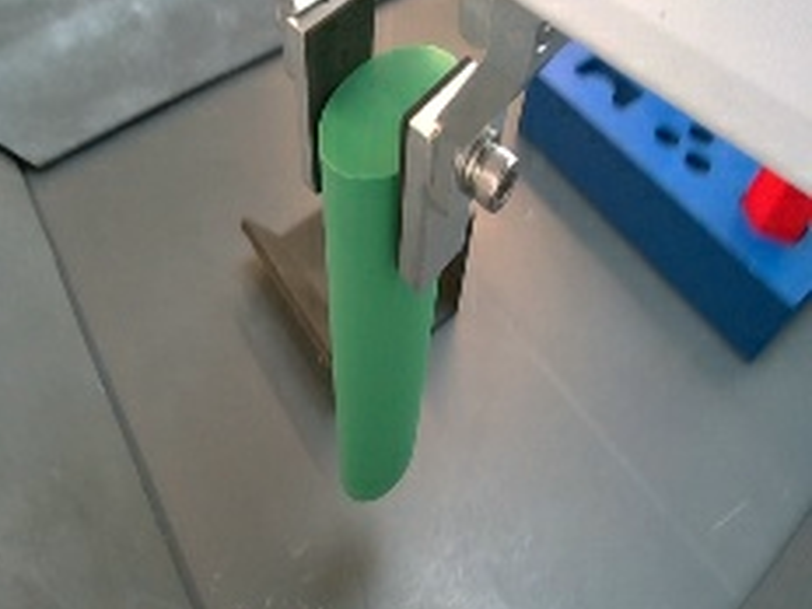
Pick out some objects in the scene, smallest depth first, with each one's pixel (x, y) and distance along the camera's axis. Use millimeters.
- red peg: [778, 211], 350 mm
- blue block with holes: [663, 180], 387 mm

